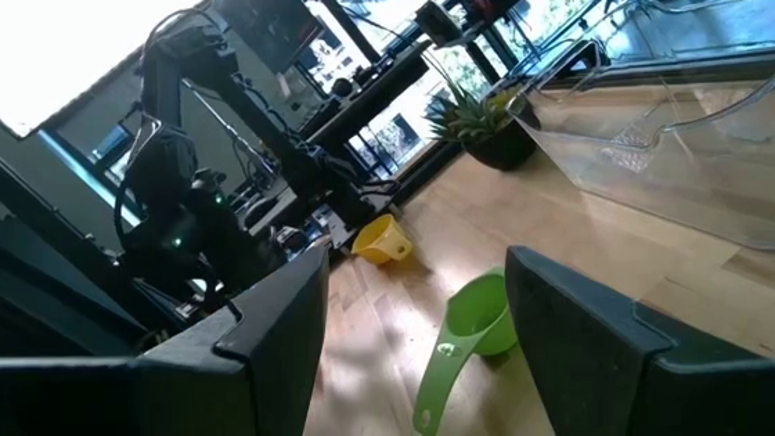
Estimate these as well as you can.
### what sideways move puts the gripper in line with the green measuring cup? I need it in centimetres.
7 to the right

### How far away along the pointing direction is the green measuring cup from the gripper fingertips? I need it in centimetres. Just the number.
17

